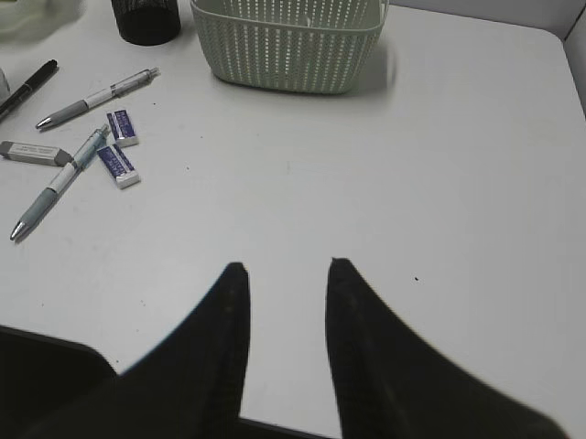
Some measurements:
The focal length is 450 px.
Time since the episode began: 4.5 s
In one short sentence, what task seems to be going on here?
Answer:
The gripper seems to be about to tidy the pens and small items on the table, perhaps into the basket.
The surface at column 35, row 106 and the surface at column 482, row 80: which of them is farther from the lens?
Answer:
The surface at column 482, row 80 is the more distant one.
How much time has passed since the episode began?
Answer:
4.5 seconds
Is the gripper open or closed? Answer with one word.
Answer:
Open
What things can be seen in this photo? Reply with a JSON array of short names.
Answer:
["white table", "basket", "pens", "small blue and white blocks", "small gray and white stick-shaped item", "black round container", "gripper fingers"]
What's the depth to the surface at column 184, row 268?
Answer:
Depth: 37cm.
Depth to the basket at column 288, row 41, please.
Answer:
About 46cm from the camera.
